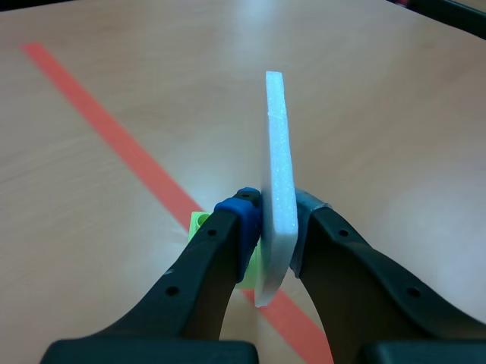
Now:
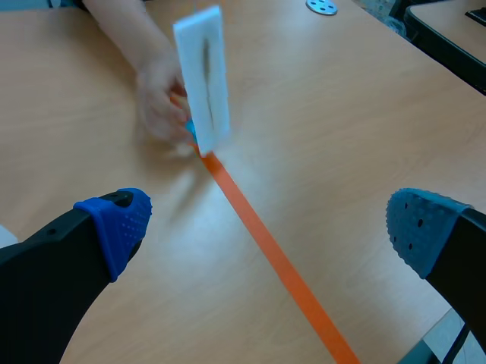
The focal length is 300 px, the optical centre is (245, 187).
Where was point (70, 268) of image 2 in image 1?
on the gripper
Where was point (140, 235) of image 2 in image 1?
on the gripper
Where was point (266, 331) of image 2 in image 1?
out of view
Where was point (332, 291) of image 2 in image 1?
out of view
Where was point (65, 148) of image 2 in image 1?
out of view
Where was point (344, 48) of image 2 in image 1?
[352, 29]
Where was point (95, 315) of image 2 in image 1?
out of view
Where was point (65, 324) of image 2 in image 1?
on the gripper
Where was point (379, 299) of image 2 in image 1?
out of view
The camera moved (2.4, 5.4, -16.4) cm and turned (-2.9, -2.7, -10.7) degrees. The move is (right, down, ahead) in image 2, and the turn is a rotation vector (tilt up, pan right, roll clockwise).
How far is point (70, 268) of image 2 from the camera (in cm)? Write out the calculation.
In image 1: it moves with the camera, so can't triangulate
Depth by eye: about 7.7 cm
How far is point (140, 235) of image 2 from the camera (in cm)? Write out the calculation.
In image 1: it moves with the camera, so can't triangulate
Depth by eye: about 10.7 cm
